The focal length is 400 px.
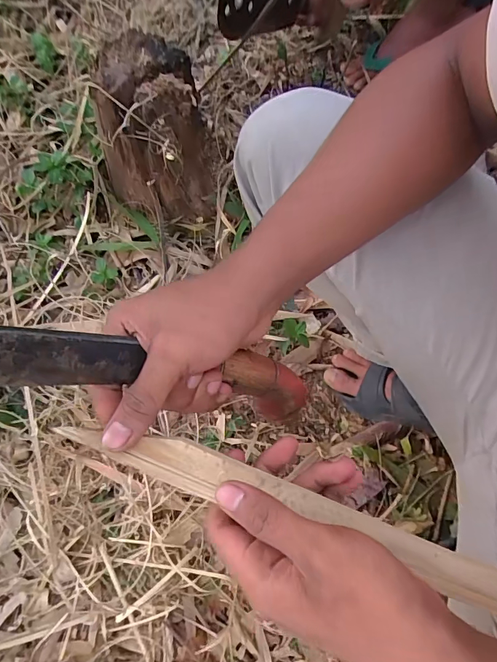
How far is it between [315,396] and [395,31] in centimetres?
69.8

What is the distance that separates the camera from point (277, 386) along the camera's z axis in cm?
28.9

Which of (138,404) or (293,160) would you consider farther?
(293,160)

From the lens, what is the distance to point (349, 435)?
59.4 centimetres

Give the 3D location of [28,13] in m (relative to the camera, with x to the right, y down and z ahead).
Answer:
(-0.455, -0.657, 0.842)

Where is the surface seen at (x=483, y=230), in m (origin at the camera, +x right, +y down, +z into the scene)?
(0.208, -0.089, 0.364)

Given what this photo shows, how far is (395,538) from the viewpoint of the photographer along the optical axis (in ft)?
0.802

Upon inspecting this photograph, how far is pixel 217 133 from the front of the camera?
69.2 cm

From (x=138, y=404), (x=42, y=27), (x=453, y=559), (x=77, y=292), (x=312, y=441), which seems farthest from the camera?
(x=42, y=27)

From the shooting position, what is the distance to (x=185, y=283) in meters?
0.236

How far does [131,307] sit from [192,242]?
45.4 cm

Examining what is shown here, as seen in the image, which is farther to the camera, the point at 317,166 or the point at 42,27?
the point at 42,27

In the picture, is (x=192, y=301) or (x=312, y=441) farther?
(x=312, y=441)

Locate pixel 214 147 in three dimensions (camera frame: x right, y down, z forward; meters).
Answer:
(-0.058, -0.311, 0.691)

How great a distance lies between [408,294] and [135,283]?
451 mm

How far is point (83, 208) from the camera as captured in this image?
662mm

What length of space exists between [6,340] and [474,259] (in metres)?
0.359

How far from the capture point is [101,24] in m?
0.805

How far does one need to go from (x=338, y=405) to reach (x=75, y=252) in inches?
19.28

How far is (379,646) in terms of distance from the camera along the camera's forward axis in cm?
16.8

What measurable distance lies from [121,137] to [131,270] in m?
0.204

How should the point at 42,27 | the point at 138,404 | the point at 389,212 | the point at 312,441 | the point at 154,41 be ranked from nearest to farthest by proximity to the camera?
1. the point at 138,404
2. the point at 389,212
3. the point at 154,41
4. the point at 312,441
5. the point at 42,27

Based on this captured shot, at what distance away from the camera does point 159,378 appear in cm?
21.2
